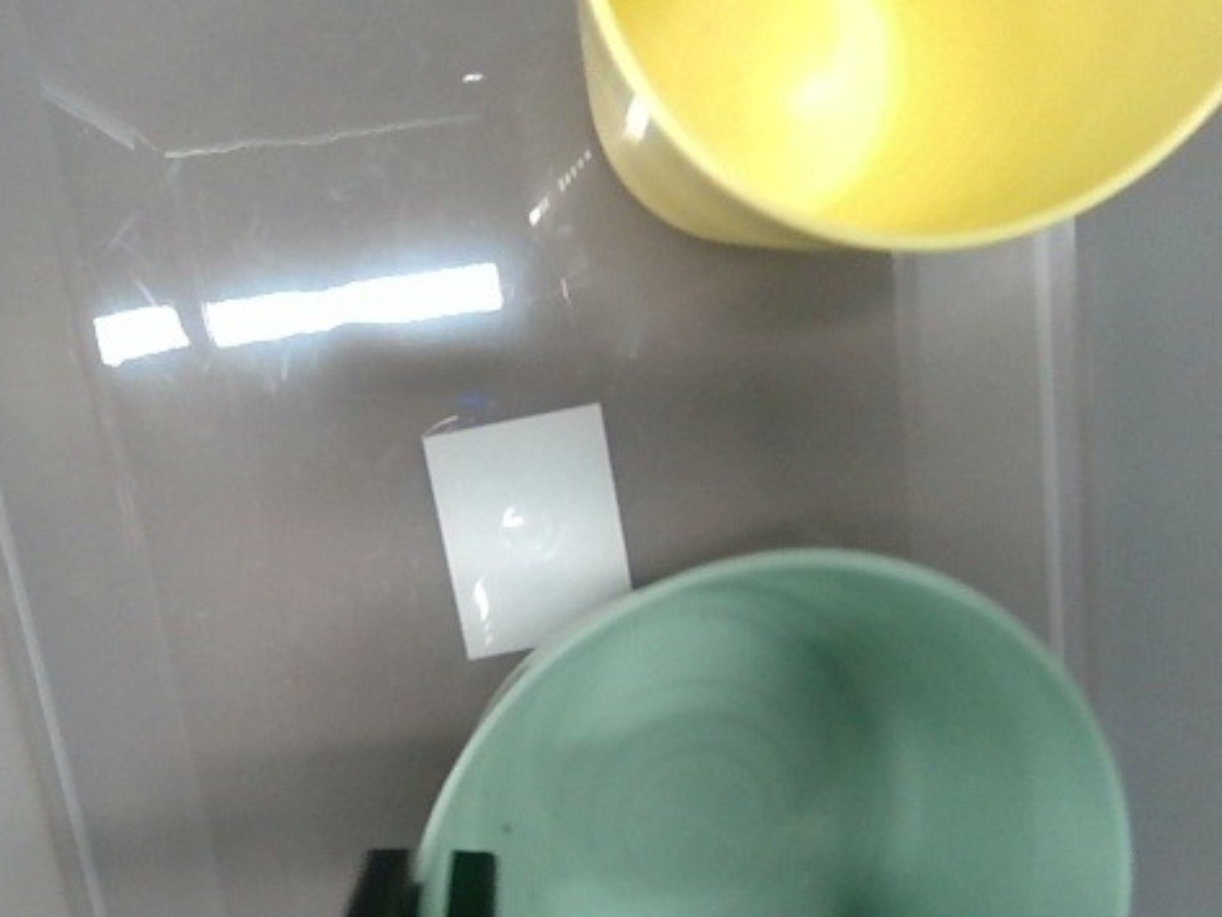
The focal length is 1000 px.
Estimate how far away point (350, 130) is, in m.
0.185
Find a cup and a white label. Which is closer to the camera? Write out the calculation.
Cup: pixel (923, 71), depth ≈ 16.9 cm
White label: pixel (530, 525), depth ≈ 19.9 cm
Depths: 16.9 < 19.9
Closer: cup
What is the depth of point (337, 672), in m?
0.206
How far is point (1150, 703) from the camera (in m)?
0.188
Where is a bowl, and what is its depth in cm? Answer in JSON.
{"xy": [820, 843], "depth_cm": 20.5}
